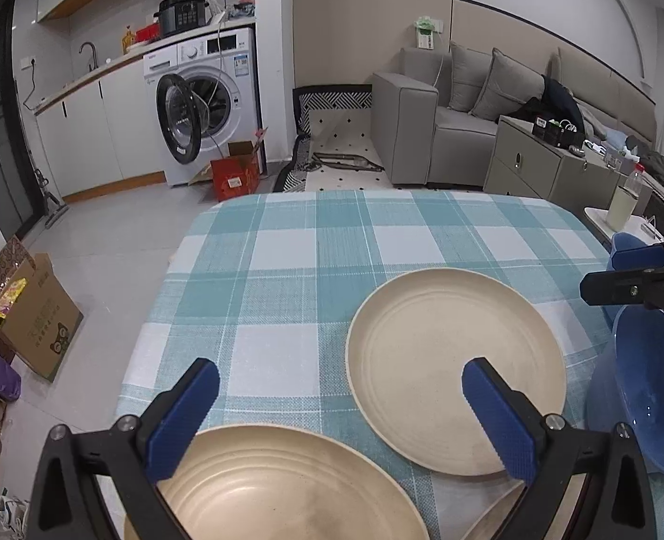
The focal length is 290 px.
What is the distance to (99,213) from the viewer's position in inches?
55.84

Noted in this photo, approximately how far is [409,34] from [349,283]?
6.441 ft

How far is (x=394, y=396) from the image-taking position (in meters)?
0.21

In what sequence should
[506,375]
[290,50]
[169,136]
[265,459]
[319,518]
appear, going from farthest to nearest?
[290,50], [169,136], [506,375], [265,459], [319,518]

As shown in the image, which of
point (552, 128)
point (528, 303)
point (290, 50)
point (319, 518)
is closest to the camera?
point (319, 518)

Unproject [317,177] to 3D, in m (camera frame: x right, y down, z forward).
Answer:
(-0.079, -0.495, 1.506)

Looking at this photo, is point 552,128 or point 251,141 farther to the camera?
point 251,141

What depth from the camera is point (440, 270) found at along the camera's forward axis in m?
0.28

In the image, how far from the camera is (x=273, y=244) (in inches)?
13.95

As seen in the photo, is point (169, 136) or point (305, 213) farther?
point (169, 136)

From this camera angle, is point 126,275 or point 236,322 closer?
point 236,322

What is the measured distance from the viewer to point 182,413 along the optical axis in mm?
76

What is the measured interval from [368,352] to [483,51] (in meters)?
2.24

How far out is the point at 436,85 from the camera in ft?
4.95

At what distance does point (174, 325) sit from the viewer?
0.26 m

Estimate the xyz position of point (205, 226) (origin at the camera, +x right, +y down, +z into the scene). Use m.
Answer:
(-0.183, -0.063, 0.391)

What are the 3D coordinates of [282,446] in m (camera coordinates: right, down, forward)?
(-0.034, 0.118, 0.167)

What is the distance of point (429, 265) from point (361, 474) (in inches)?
9.40

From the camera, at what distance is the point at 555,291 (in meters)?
0.28

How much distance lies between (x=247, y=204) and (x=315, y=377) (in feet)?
0.99

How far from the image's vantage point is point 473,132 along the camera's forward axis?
115.4 cm

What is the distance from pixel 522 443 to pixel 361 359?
16.9 cm

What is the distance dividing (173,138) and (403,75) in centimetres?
142.8
